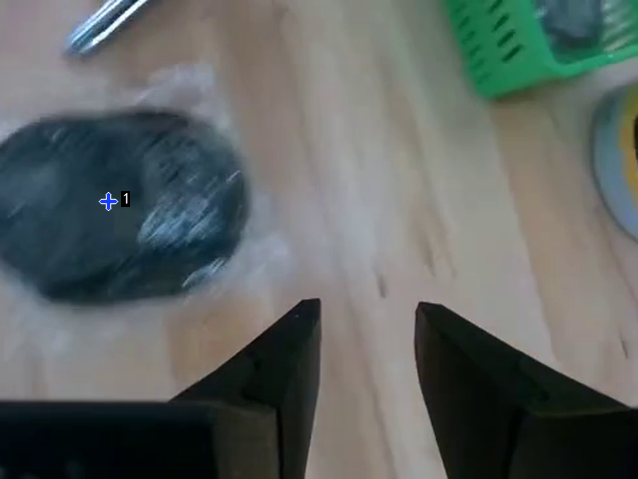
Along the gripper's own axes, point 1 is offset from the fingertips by 9.1 centimeters to the left, 1.4 centimeters up and 5.8 centimeters forward.
